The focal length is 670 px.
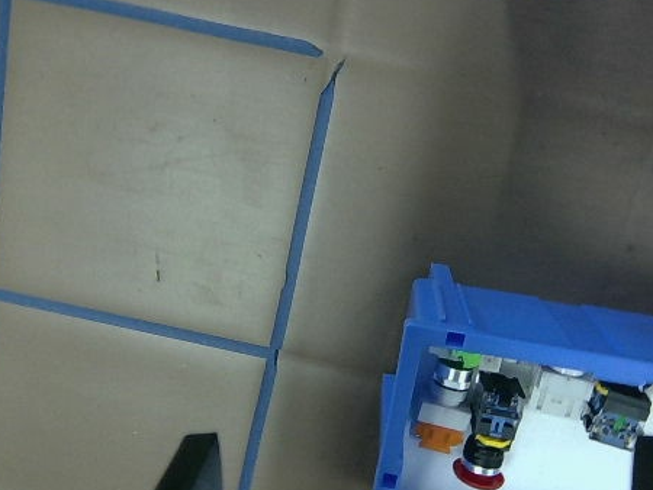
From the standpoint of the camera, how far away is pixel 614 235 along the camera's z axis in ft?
1.55

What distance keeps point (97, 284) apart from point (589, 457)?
1.300 ft

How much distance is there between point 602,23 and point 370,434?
1.138 ft

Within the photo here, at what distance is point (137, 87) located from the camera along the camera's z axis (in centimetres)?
48.2

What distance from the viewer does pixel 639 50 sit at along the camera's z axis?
438 mm

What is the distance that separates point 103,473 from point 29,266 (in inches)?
7.24

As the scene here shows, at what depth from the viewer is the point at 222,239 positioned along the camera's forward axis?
19.89 inches

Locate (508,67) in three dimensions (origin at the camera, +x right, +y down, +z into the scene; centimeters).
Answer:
(12.4, -12.1, 45.0)

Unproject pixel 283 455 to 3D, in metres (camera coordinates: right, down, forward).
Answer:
(-0.034, 0.171, 0.548)

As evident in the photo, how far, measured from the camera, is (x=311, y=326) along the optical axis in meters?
0.52

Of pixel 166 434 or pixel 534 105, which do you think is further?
pixel 166 434

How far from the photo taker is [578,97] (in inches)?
17.73

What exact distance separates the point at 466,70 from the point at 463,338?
190 mm

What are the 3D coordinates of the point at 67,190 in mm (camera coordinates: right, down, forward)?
(-192, -41, 508)

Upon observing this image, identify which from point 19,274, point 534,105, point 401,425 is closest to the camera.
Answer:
point 401,425

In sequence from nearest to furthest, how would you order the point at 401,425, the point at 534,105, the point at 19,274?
1. the point at 401,425
2. the point at 534,105
3. the point at 19,274

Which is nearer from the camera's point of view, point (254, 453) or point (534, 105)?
point (534, 105)

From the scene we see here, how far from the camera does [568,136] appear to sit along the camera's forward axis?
45.8 cm

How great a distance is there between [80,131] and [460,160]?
0.903 ft

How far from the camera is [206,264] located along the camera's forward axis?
51.2 centimetres

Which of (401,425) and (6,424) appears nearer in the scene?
(401,425)

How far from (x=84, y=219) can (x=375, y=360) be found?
244 millimetres

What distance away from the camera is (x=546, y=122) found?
45.7 cm
